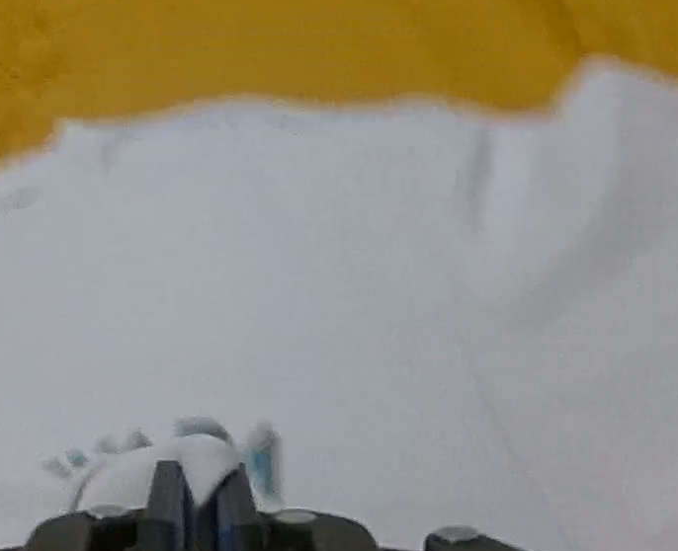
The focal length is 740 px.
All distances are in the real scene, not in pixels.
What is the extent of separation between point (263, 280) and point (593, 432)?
0.389 feet

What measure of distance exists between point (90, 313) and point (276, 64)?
152mm

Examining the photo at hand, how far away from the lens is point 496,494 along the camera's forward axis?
175 mm

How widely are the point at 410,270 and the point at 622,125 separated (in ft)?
0.29

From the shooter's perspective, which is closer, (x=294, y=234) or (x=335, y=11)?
(x=294, y=234)

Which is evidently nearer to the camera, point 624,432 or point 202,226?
point 624,432

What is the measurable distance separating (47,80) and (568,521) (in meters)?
0.36

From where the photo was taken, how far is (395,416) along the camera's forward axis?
0.653ft

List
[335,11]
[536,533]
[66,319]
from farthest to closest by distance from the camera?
1. [335,11]
2. [66,319]
3. [536,533]

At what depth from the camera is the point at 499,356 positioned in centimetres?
20.2

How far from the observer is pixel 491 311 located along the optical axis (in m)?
0.21

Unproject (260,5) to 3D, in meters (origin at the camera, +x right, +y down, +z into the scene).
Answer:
(-0.039, -0.147, 0.385)

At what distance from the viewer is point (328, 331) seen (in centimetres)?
22.5

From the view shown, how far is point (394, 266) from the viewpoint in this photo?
9.27 inches

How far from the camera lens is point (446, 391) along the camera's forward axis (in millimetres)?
200

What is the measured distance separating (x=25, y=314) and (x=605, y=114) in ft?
0.73

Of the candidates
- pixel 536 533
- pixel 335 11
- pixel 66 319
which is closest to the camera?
pixel 536 533

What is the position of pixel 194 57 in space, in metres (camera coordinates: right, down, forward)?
(-0.071, -0.112, 0.362)

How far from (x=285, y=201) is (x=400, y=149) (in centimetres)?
4.7

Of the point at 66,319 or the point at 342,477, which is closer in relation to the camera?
the point at 342,477

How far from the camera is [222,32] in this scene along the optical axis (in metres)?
0.37

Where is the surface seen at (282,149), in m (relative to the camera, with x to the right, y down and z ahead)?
(-0.022, -0.049, 0.289)

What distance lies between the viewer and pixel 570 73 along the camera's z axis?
0.28 m
